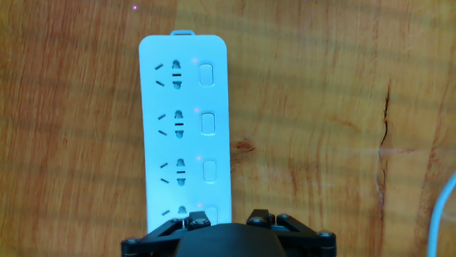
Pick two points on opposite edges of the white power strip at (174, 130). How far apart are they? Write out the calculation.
Real span ≈ 7.3 cm
Edge pixels: (144, 132), (228, 127)
Span in pixels = √((228 − 144)² + (132 − 127)²) = 84 px
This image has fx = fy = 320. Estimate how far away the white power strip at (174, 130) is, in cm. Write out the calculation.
Distance = focal length × real span ÷ span in pixels = 320 × 7.3 ÷ 84 = 27.8 cm
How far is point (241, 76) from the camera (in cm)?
31.0
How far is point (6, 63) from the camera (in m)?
0.29
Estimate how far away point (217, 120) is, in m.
0.28
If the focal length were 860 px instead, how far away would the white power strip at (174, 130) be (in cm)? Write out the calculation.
Distance = focal length × real span ÷ span in pixels = 860 × 7.3 ÷ 84 = 74.7 cm
